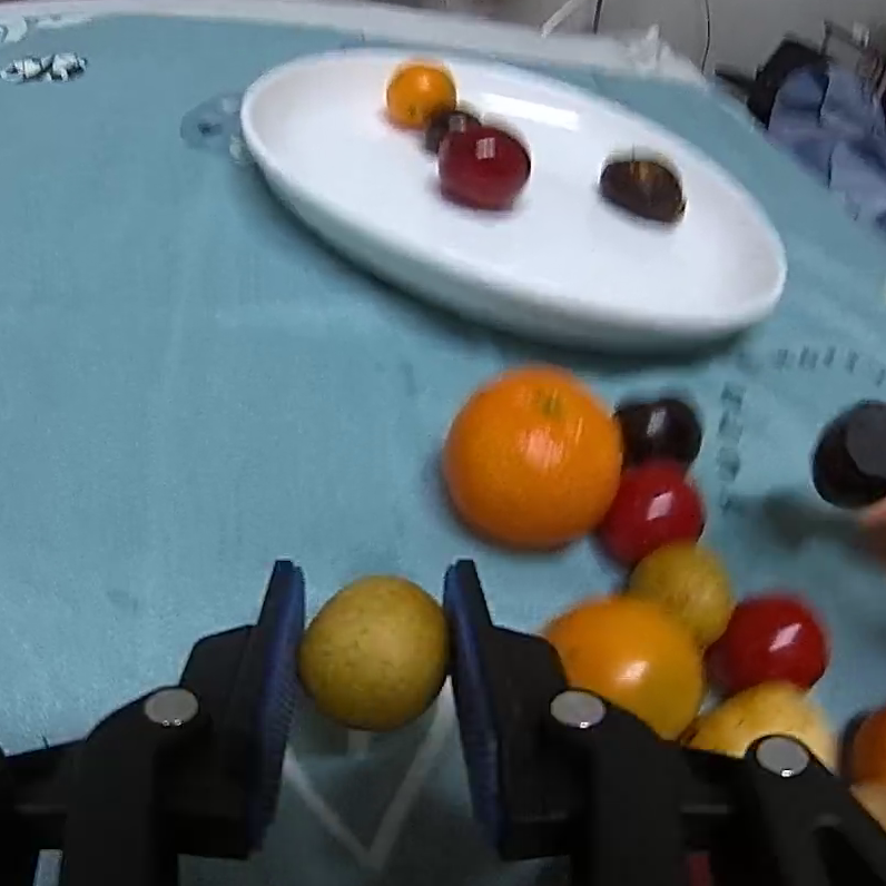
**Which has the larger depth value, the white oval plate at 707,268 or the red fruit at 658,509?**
The white oval plate is deeper.

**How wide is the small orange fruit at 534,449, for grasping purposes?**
About 4.4 cm, judging by the image.

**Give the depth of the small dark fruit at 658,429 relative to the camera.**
The small dark fruit at 658,429 sits about 18.9 cm away.

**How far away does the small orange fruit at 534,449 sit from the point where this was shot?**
I'd say 15.4 cm.

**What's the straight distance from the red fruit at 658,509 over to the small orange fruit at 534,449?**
About 4.3 cm apart.

